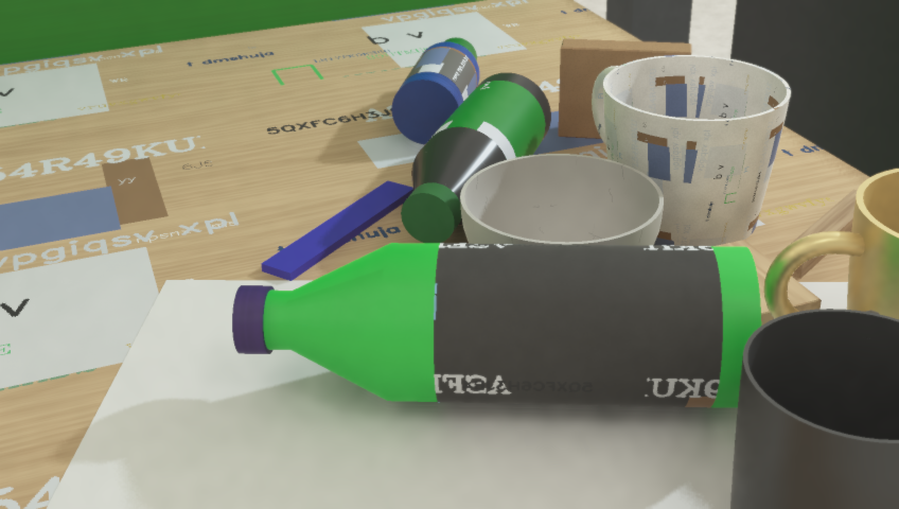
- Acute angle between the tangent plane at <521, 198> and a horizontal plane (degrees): 68
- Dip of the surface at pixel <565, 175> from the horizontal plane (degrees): 82
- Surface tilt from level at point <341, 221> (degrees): 0
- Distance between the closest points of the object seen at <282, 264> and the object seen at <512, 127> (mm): 15
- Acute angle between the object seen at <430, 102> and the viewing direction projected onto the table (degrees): 12
